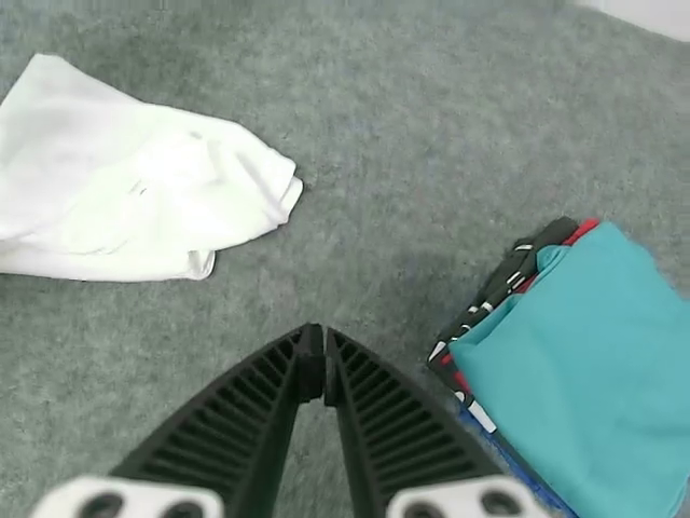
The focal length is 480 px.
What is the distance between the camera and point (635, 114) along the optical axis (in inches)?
18.77

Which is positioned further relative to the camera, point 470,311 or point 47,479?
point 470,311

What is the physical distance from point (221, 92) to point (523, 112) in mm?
261

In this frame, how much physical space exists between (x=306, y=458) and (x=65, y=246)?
197 mm

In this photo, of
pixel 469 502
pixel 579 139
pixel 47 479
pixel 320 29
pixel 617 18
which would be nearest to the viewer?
pixel 469 502

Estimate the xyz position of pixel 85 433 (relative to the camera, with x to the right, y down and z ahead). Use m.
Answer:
(-0.152, 0.098, 0.275)

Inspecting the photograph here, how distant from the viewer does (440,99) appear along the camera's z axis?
412mm

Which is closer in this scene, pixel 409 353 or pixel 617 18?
pixel 409 353

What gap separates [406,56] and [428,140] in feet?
0.259

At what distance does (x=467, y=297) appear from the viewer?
0.369 m

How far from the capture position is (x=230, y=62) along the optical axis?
364mm

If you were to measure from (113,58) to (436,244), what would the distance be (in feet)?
0.870

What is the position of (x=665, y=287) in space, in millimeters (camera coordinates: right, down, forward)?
(214, 19, 336)

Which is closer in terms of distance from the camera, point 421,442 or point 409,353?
point 421,442

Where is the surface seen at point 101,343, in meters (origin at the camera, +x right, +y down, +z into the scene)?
(-0.151, 0.050, 0.289)

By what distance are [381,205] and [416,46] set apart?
155 millimetres

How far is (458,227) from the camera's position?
1.257 ft

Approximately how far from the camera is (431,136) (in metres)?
0.399

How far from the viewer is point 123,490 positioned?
0.072m

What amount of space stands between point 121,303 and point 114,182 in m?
0.079

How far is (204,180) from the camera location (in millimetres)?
322

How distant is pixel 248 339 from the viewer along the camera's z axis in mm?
314

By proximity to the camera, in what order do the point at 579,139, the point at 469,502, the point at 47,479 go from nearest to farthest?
the point at 469,502
the point at 47,479
the point at 579,139
